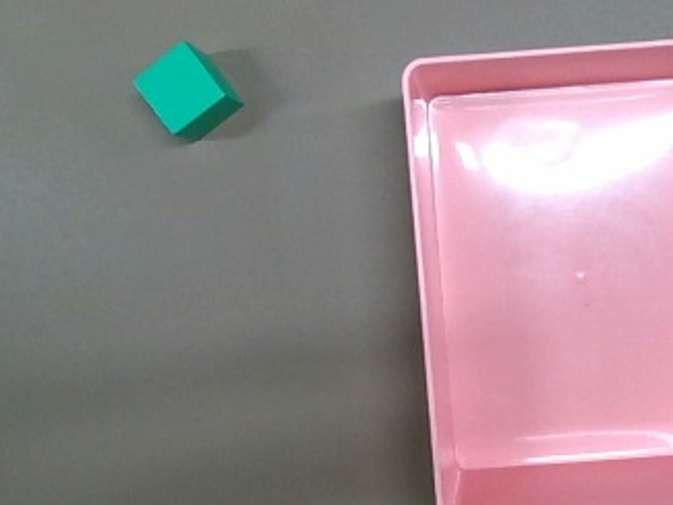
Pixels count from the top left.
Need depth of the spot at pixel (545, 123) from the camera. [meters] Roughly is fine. 0.61 m
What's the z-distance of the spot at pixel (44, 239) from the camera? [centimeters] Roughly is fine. 68 cm
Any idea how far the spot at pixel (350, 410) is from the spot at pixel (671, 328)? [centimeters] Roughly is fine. 27 cm
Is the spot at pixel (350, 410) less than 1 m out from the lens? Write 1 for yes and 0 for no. 1
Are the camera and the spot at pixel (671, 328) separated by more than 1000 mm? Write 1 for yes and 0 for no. 0
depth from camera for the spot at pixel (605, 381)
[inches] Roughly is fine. 24 in
